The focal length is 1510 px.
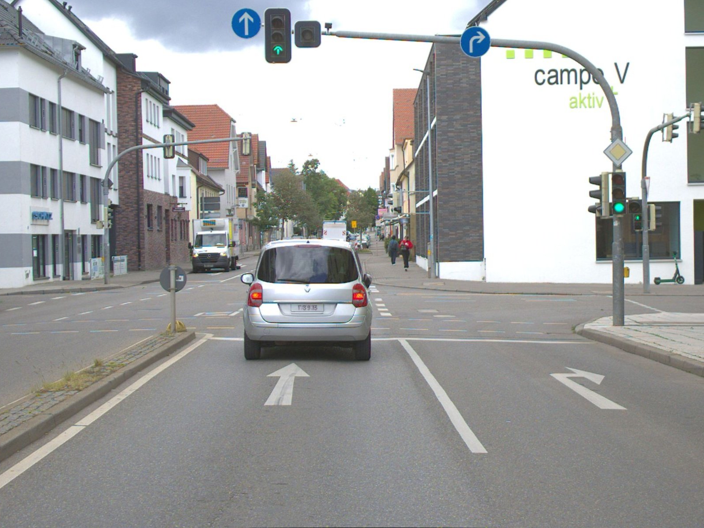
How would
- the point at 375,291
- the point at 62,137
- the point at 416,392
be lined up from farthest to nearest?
the point at 62,137 → the point at 375,291 → the point at 416,392

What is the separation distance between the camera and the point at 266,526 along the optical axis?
26.5 feet

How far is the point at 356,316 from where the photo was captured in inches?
735

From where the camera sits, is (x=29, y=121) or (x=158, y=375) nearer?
(x=158, y=375)

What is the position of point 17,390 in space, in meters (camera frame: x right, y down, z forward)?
(-3.44, 1.29, 15.50)

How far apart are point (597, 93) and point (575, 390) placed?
4376 cm

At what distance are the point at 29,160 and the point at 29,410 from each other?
46542mm

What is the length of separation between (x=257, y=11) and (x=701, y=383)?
1488cm

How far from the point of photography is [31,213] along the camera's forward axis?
57.8 m

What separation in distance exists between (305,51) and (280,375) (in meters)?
13.2

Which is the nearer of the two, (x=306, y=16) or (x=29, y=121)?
(x=306, y=16)

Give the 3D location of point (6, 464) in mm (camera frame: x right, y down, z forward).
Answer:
(-2292, 1321, 10026)

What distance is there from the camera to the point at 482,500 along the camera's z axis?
8.88 meters

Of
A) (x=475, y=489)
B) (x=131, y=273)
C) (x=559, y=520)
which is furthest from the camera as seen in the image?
(x=131, y=273)

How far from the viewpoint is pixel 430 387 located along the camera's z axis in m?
15.8

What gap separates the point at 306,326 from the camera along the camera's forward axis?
1857 centimetres

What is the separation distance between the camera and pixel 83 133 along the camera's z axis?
68.0m

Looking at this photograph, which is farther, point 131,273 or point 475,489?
point 131,273

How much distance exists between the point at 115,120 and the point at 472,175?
921 inches

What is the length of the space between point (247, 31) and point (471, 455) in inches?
777

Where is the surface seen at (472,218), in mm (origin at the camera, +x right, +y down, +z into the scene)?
(4704, -1753, 58657)

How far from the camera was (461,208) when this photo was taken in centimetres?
5865

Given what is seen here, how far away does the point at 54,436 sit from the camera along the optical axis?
11600mm
